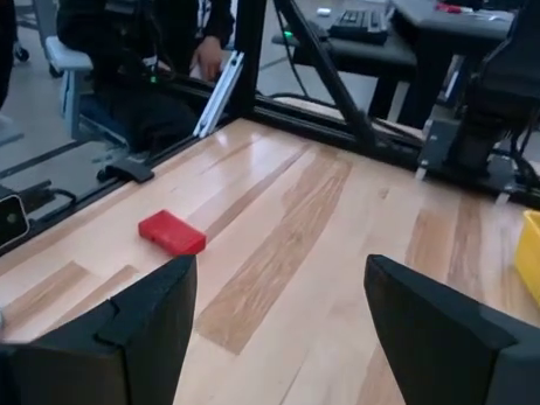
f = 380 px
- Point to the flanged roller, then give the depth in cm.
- I'd need a view that shows the flanged roller, and this one doesn't.
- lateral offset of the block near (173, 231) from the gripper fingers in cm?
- 8.1cm to the left, approximately.
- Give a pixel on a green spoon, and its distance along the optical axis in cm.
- The camera can't see the green spoon from here.
